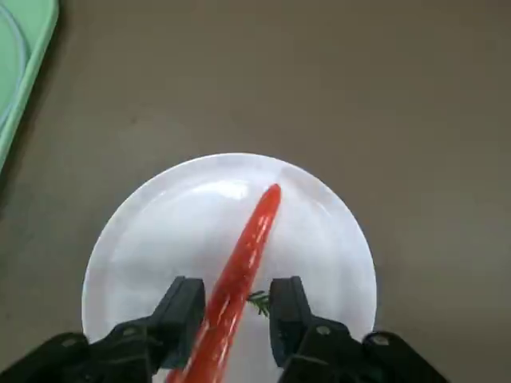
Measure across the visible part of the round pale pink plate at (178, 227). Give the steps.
Physical size ≈ 17.5 cm
Opposite edges: (94, 248), (367, 245)
Size in pixels = sqrt((367 - 94)^2 + (248 - 245)^2) = 273 px
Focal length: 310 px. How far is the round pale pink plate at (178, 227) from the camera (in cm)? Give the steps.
Depth = focal length * physical size / size in pixels = 310 * 17.5 / 273 = 19.9 cm
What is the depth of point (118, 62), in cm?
21.5
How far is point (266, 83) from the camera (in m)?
0.23
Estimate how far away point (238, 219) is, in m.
0.21
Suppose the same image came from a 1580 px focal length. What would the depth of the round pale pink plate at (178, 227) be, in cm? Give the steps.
Depth = focal length * physical size / size in pixels = 1580 * 17.5 / 273 = 101.3 cm
